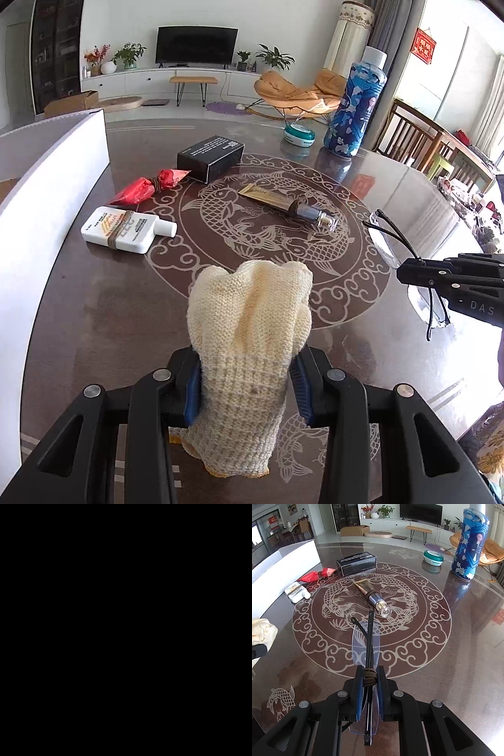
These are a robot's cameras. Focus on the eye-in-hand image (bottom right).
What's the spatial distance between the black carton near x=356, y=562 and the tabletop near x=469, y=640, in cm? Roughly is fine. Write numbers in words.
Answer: thirty-two centimetres
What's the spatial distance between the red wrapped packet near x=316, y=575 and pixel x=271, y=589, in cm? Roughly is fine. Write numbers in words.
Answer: fifteen centimetres
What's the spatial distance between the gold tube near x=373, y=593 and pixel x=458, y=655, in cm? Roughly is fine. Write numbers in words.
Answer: nineteen centimetres
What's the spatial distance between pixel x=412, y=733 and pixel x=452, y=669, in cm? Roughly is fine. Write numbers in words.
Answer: seventeen centimetres
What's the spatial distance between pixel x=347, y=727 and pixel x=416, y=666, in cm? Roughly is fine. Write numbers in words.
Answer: thirteen centimetres
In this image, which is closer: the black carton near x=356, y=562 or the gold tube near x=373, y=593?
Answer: the gold tube
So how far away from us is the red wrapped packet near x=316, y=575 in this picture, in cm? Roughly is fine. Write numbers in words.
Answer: thirty centimetres
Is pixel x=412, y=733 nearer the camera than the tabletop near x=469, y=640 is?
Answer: yep
